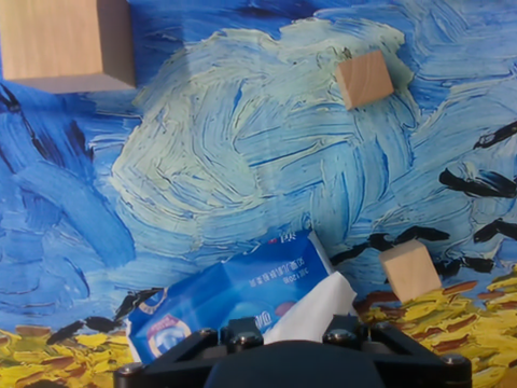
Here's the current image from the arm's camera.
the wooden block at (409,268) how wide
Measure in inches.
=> 1.2
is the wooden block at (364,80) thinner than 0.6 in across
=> nope
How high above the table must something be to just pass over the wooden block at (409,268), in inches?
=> 1.2
